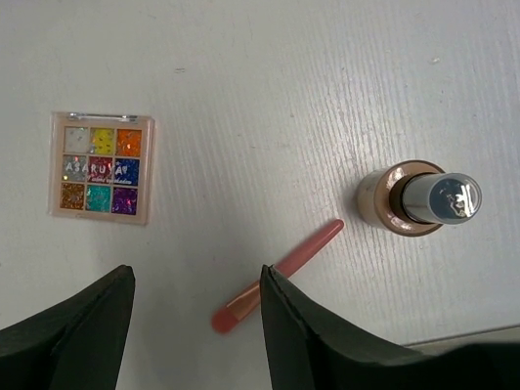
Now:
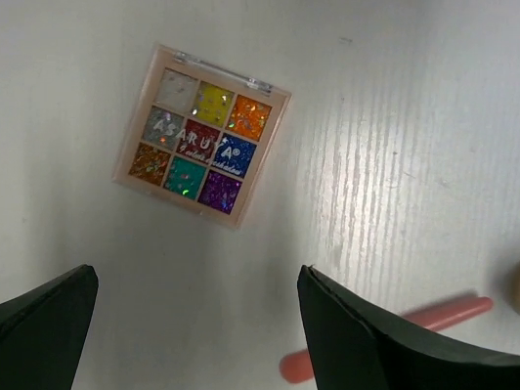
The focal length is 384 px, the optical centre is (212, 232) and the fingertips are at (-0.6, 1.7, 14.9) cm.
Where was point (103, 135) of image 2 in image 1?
[36, 185]
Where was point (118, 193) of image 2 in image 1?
[57, 223]
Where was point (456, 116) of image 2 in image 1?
[272, 97]
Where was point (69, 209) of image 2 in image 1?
[28, 246]
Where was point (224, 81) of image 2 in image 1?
[105, 123]
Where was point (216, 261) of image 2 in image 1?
[138, 253]
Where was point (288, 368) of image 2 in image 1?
[218, 322]
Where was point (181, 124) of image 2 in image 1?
[85, 161]
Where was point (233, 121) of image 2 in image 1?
[119, 148]
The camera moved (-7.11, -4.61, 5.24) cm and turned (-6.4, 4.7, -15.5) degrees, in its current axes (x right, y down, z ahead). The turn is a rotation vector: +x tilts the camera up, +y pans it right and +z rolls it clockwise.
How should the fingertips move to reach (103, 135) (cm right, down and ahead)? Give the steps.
Same point in image 1: (36, 185)
Lens distortion: small
With the camera's turn undone = (36, 185) rotated by (6.4, -4.7, 15.5) degrees = (18, 85)
Disparity in x = 18 − 103 = -85 px
Pixels from centre = 18 − 212 = -194 px
Depth = (focal length × move right − pixels from centre × move ahead) / disparity = (384 × (-7.11) − (-194) × 5.24) / (-85) = (-2730.24 − (-1016.56)) / (-85) = -1713.68 / (-85) = 20.2 cm
Right of the camera = (x − centre x) × depth / focal length = (103 − 212) × 20.2 / 384 = -5.7 cm
Down from the camera = (y − centre y) × depth / focal length = (135 − 232) × 20.2 / 384 = -5.1 cm
Offset = (right, down, depth) − fingertips = (-5.7, -5.1, 20.2) − (-0.6, 1.7, 14.9) = (-5.1, -6.8, 5.3) cm
Between the fingers? no
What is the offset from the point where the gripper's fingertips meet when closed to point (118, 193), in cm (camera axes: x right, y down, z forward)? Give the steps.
Same point in image 1: (57, 223)
Lens distortion: small
With the camera's turn undone = (57, 223) rotated by (6.4, -4.7, 15.5) degrees = (31, 131)
Disparity in x = 31 − 118 = -87 px
Pixels from centre = 31 − 212 = -181 px
Depth = (focal length × move right − pixels from centre × move ahead) / disparity = (384 × (-7.11) − (-181) × 5.24) / (-87) = (-2730.24 − (-948.44)) / (-87) = -1781.8 / (-87) = 20.5 cm
Right of the camera = (x − centre x) × depth / focal length = (118 − 212) × 20.5 / 384 = -5.0 cm
Down from the camera = (y − centre y) × depth / focal length = (193 − 232) × 20.5 / 384 = -2.1 cm
Offset = (right, down, depth) − fingertips = (-5.0, -2.1, 20.5) − (-0.6, 1.7, 14.9) = (-4.4, -3.8, 5.6) cm
Between the fingers? no
